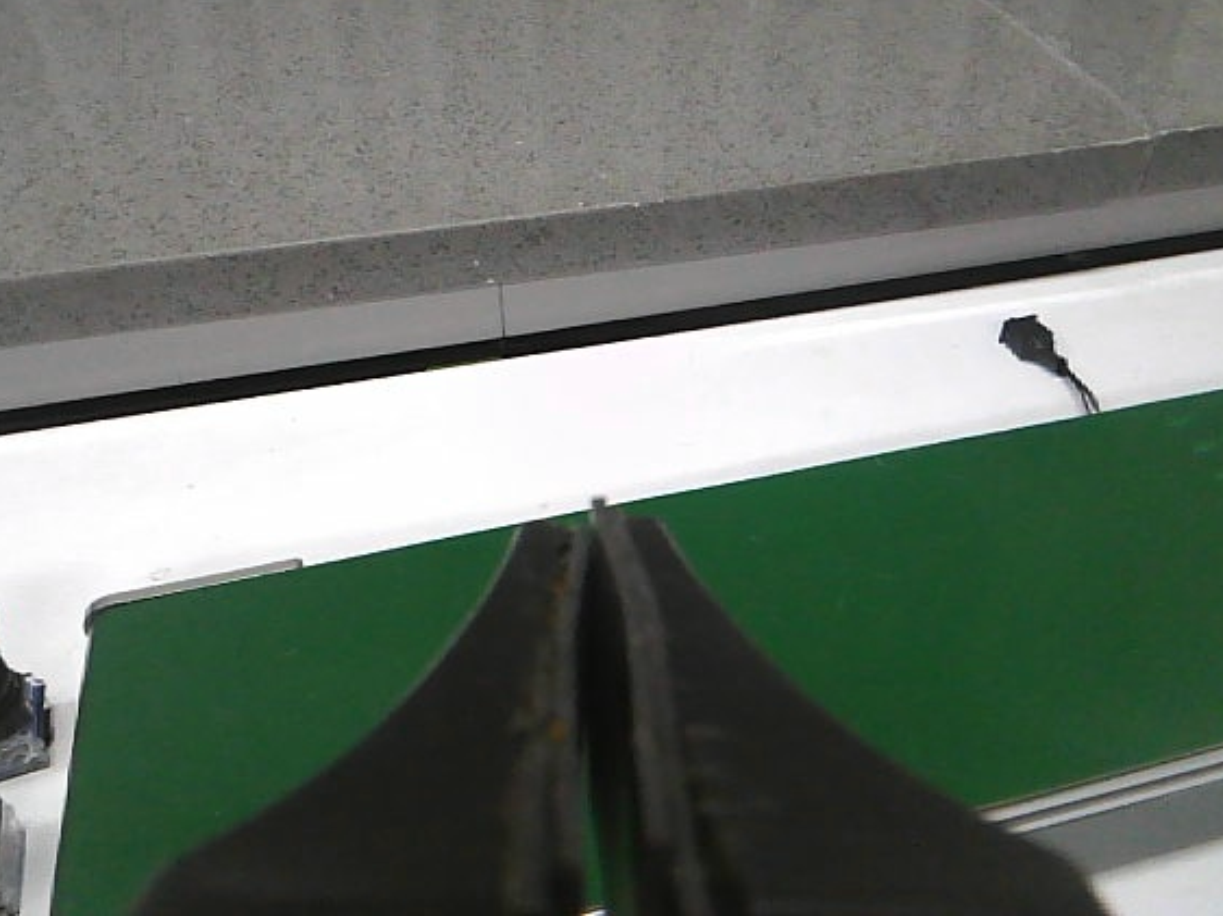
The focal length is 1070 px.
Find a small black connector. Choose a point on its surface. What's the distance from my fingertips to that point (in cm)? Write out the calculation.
Where the fingertips would meet: pixel (579, 654), depth ≈ 11.6 cm
Small black connector: pixel (1023, 338), depth ≈ 60.9 cm
Ahead = object depth − fingertip depth = 60.9 − 11.6 = 49.3 cm
Right of the fingertips ≈ 24.9 cm
Down from the fingertips ≈ -4.0 cm
Total distance = √(ahead² + right² + down²) = √(49.3² + 24.9² + (-4.0)²) = 55.4 cm
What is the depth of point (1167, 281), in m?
0.654
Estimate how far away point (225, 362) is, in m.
0.585
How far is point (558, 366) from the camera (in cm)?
61.0
